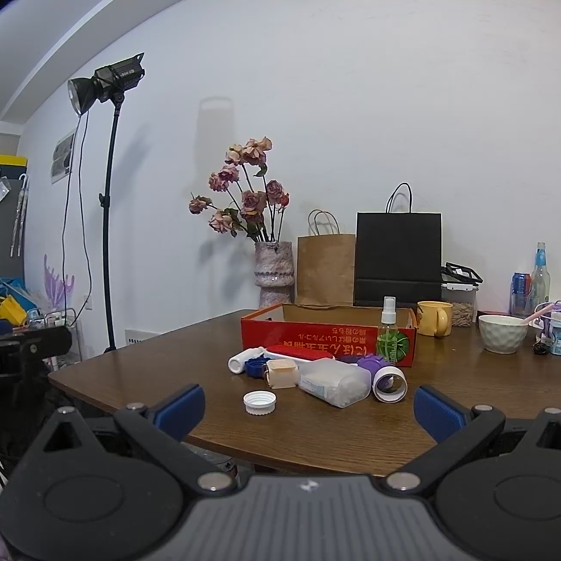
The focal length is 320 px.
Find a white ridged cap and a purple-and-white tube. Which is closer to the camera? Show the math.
White ridged cap: at (259, 402), depth: about 38.2 cm
Purple-and-white tube: at (386, 380), depth: about 43.0 cm
Compare the depths: 38.2 < 43.0
Answer: white ridged cap
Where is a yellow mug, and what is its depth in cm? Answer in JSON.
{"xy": [435, 318], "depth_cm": 74.9}
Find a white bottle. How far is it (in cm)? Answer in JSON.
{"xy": [243, 359], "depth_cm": 52.2}
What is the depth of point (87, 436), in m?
0.061
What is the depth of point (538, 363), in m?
0.519
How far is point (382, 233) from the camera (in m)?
0.905
